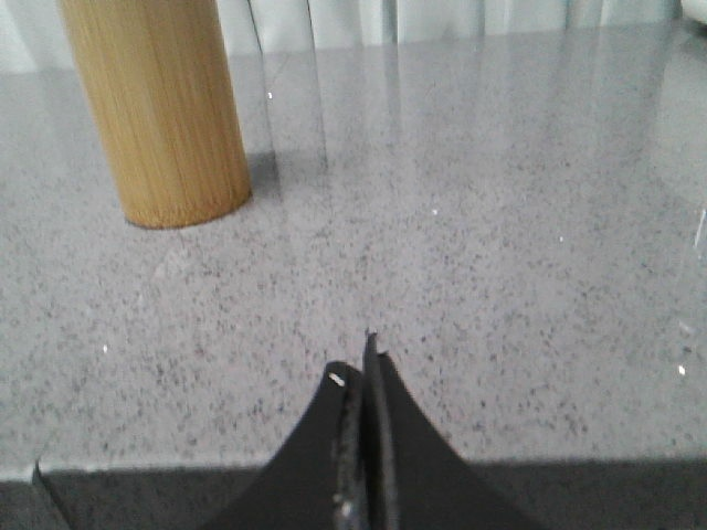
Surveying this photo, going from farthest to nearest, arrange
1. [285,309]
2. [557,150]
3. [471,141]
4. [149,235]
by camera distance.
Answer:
[471,141], [557,150], [149,235], [285,309]

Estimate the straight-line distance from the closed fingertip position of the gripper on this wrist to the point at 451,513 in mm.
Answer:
54

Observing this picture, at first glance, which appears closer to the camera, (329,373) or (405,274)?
(329,373)

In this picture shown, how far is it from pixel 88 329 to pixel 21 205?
0.174 meters

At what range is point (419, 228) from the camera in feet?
0.973

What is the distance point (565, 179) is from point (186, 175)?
22.4 centimetres

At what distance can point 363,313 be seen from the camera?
23.7 centimetres

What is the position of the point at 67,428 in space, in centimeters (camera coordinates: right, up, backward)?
(-10.1, -6.3, -19.6)

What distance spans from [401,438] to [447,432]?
0.348 feet

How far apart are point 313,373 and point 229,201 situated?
6.09 inches

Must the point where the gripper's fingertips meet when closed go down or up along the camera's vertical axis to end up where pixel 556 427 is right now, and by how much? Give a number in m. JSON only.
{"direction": "down", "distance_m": 0.025}

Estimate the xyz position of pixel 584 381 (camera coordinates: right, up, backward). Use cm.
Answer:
(8.3, -4.6, -19.3)

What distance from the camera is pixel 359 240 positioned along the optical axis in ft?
0.954

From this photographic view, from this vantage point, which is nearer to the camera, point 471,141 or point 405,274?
point 405,274

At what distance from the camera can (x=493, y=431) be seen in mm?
178

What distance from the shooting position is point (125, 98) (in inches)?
11.06

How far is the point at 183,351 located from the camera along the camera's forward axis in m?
0.226

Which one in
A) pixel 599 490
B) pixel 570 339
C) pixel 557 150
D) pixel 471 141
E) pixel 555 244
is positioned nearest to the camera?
pixel 599 490

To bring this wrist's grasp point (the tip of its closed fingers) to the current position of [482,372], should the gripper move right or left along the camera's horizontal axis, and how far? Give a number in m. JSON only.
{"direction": "right", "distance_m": 0.046}

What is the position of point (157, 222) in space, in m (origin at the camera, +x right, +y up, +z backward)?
(-0.112, 0.017, -0.318)

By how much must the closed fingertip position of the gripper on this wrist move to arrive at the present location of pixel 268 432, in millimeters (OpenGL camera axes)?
(-31, -29, -70)

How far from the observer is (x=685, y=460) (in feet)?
0.544

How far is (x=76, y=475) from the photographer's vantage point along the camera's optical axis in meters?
0.182

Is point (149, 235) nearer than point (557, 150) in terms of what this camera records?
Yes

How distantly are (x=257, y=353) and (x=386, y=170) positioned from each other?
0.186 metres

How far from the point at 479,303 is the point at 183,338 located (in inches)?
5.04

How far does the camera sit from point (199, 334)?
0.235 m
